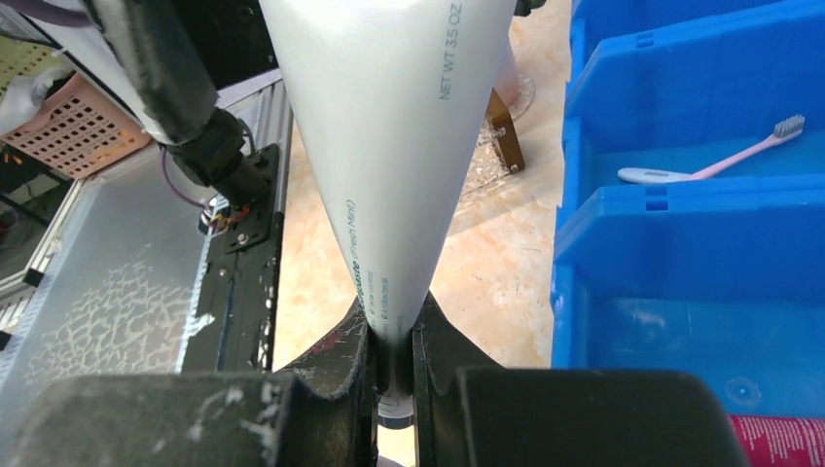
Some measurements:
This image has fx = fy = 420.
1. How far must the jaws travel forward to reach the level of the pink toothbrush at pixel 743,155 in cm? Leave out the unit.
19
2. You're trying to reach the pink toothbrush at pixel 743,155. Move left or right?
right
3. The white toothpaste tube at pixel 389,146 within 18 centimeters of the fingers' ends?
yes
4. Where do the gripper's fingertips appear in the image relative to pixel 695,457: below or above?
above
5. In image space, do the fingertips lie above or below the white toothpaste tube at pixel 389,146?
below
